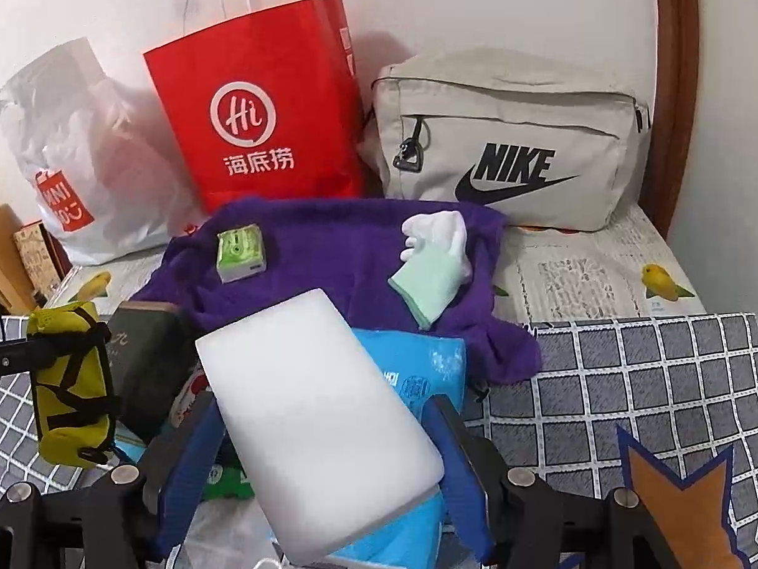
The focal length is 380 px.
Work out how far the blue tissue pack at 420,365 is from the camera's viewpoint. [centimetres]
Around 23.7 centimetres
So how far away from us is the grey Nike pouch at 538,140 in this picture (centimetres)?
Around 34.4 centimetres
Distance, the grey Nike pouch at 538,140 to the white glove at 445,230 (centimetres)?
Around 17.0 centimetres
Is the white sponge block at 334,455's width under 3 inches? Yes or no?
Yes
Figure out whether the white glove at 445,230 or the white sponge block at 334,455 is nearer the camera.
The white sponge block
